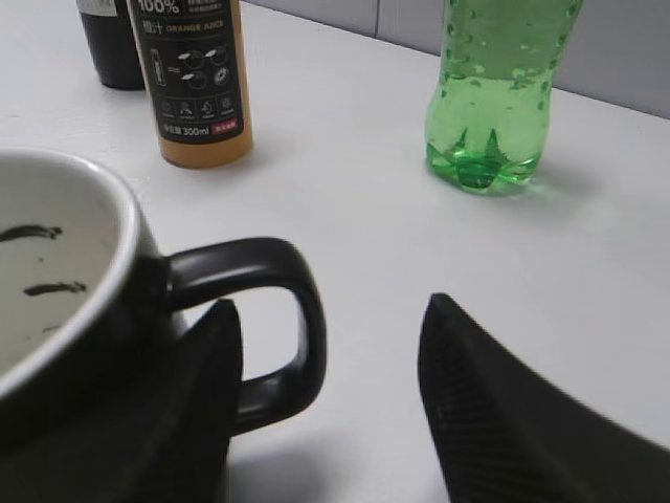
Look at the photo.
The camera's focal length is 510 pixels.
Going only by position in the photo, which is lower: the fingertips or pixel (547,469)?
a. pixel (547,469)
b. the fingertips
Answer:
a
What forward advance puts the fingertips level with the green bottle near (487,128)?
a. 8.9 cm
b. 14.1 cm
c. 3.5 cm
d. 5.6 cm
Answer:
b
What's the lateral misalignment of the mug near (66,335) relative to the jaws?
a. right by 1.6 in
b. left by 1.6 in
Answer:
b
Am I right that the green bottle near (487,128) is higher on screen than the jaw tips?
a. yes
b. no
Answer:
a
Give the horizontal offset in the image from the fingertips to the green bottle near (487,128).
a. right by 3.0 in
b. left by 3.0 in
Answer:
a
